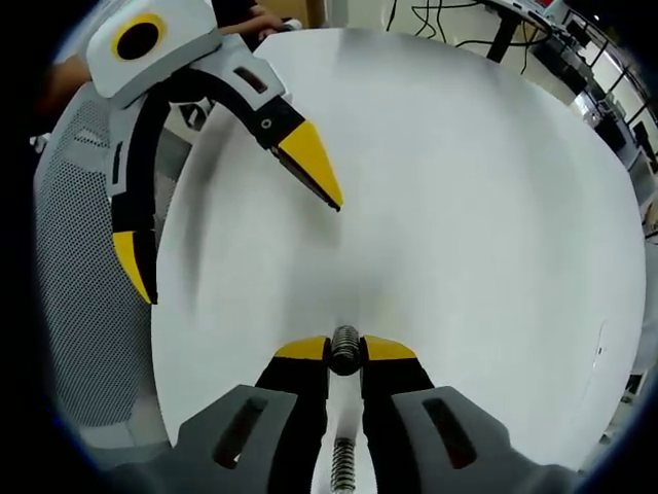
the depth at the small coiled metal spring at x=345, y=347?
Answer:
0.099 meters
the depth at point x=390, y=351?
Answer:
0.084 meters
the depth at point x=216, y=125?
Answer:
0.187 meters
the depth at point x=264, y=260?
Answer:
0.151 meters
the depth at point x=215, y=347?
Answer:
0.137 meters
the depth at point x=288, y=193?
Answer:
0.161 meters
